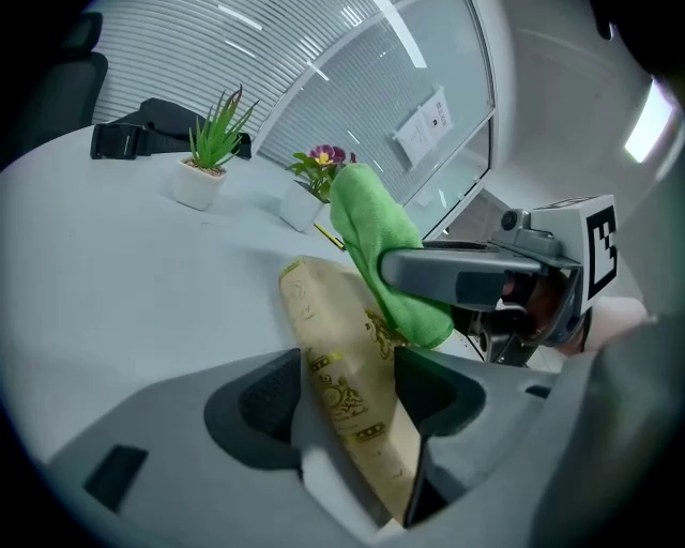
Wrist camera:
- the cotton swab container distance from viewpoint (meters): Not found
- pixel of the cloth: column 367, row 214
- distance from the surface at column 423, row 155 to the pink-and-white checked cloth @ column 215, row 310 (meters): Can't see any pink-and-white checked cloth
